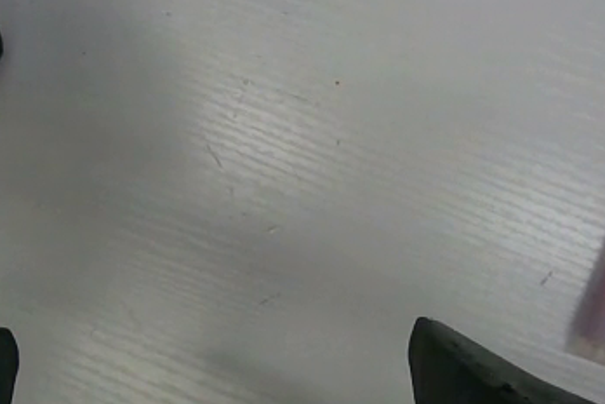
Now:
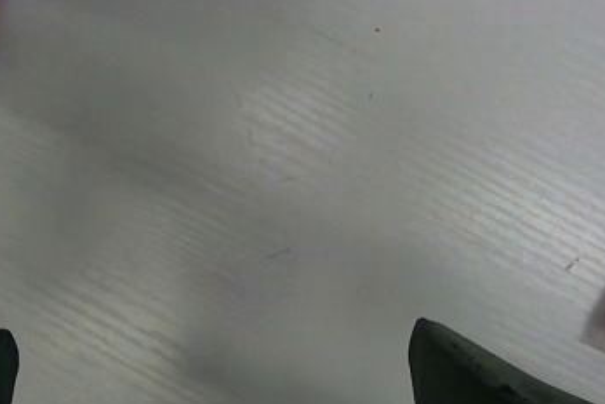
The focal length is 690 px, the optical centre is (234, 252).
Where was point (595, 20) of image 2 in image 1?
[536, 51]
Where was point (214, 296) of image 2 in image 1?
[216, 345]
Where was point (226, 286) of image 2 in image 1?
[226, 334]
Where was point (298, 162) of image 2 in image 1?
[279, 212]
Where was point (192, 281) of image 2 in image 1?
[193, 332]
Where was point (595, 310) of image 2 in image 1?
[573, 320]
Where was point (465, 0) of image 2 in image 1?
[414, 47]
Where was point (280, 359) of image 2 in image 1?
[284, 397]
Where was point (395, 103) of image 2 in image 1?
[362, 148]
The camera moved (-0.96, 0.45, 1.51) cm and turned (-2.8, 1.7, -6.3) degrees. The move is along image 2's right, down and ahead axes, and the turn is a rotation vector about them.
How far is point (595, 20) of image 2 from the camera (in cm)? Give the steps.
Same point in image 1: (536, 51)
Lens distortion: small
With the camera's turn undone = (536, 51) rotated by (2.8, -1.7, 6.3) degrees = (538, 50)
Disparity in x = 538 - 595 = -57 px
Pixels from centre = 538 - 234 = 304 px
Depth = (focal length * move right - pixels from centre * move ahead) / disparity = (690 * (-0.96) - 304 * 1.51) / (-57) = (-662.4 - 459.04) / (-57) = -1121.44 / (-57) = 19.7 cm
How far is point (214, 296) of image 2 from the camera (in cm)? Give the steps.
Same point in image 1: (216, 345)
Lens distortion: small
With the camera's turn undone = (216, 345) rotated by (2.8, -1.7, 6.3) degrees = (187, 307)
Disparity in x = 187 - 214 = -27 px
Pixels from centre = 187 - 234 = -47 px
Depth = (focal length * move right - pixels from centre * move ahead) / disparity = (690 * (-0.96) - (-47) * 1.51) / (-27) = (-662.4 - (-70.97)) / (-27) = -591.43 / (-27) = 21.9 cm
